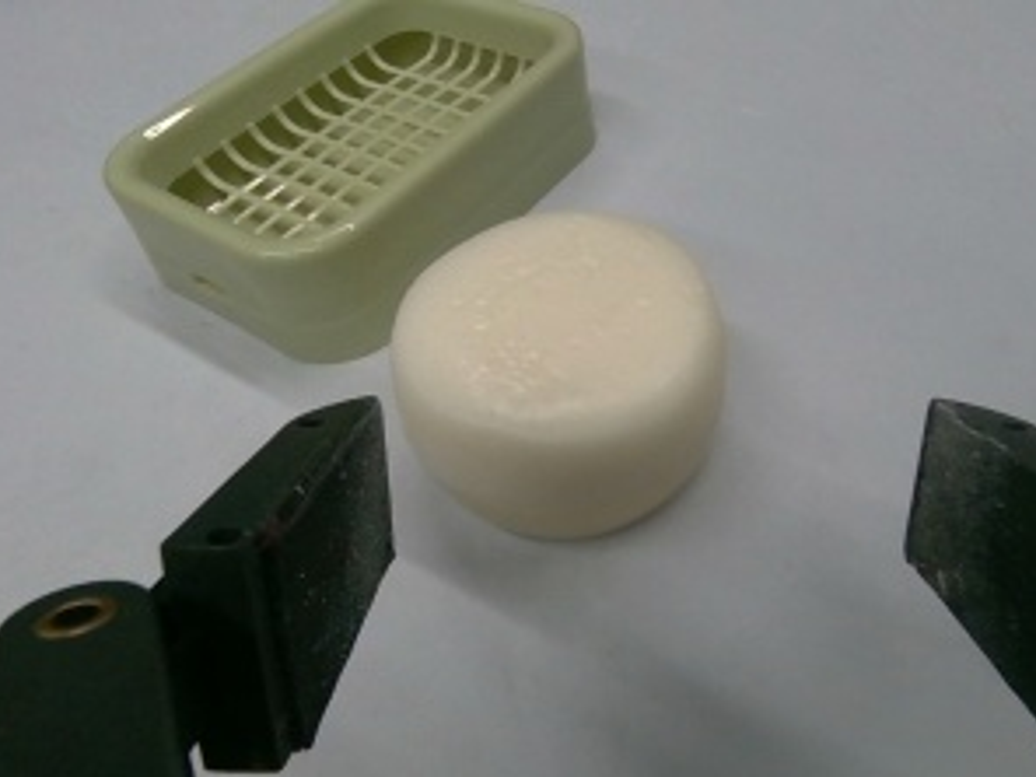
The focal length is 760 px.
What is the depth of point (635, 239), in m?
0.154
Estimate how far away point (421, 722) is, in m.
0.137
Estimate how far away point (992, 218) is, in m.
0.203
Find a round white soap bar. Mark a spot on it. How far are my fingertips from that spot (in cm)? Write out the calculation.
Where the fingertips would meet: at (646, 463), depth ~ 11.2 cm
Round white soap bar: at (558, 323), depth ~ 14.3 cm
Forward = object depth - fingertip depth = 14.3 - 11.2 = 3.1 cm
Right of the fingertips ~ -1.4 cm
Down from the fingertips ~ -2.4 cm
Total distance = sqrt(forward**2 + right**2 + down**2) = sqrt(3.1**2 + (-1.4)**2 + (-2.4)**2) = 4.2 cm
